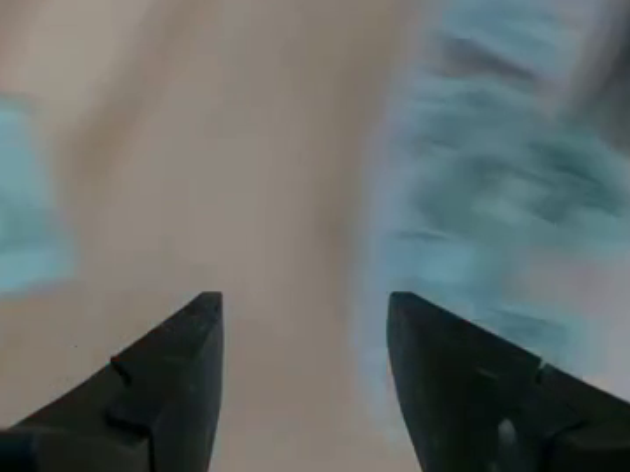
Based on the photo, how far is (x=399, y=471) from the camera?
0.651 feet

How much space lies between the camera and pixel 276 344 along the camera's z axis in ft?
0.627

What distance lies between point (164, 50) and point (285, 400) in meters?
0.127

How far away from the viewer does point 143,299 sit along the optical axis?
18.0 cm

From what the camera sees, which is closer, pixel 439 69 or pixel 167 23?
pixel 167 23

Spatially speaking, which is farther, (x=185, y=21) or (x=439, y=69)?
(x=439, y=69)

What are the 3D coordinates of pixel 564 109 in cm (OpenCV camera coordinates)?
(9.8, -5.1, 23.7)

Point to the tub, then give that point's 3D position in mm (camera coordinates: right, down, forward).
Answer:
(501, 162), at (69, -28, 223)

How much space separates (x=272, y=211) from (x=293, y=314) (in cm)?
3.6

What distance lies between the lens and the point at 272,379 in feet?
0.621

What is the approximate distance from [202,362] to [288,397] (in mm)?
116

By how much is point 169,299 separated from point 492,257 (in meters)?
0.118

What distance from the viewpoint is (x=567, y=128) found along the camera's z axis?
0.236 meters

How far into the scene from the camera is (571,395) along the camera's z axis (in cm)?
7.0

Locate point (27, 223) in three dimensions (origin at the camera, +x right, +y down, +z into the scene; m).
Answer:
(-0.092, -0.004, 0.172)

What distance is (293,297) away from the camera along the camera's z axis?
0.195 meters

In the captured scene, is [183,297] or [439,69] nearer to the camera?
[183,297]

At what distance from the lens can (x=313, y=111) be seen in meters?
0.205
